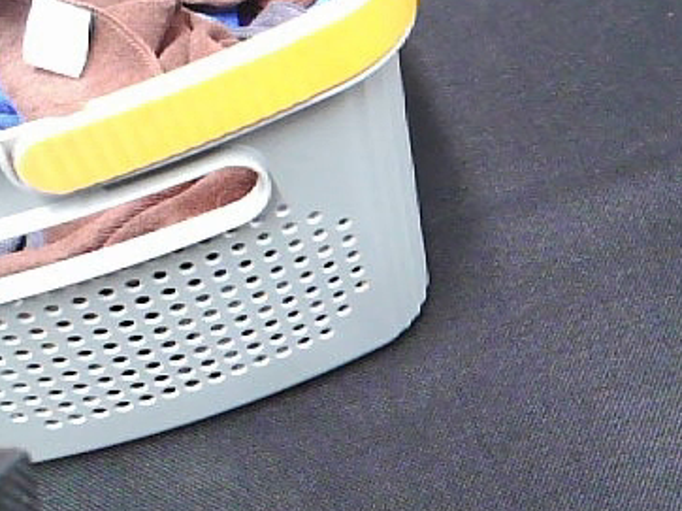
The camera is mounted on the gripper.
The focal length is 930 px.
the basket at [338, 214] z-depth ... 358 mm.
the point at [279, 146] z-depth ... 319 mm.
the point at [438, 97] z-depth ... 550 mm.
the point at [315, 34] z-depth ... 286 mm.
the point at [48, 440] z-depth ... 416 mm.
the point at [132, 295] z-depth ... 351 mm.
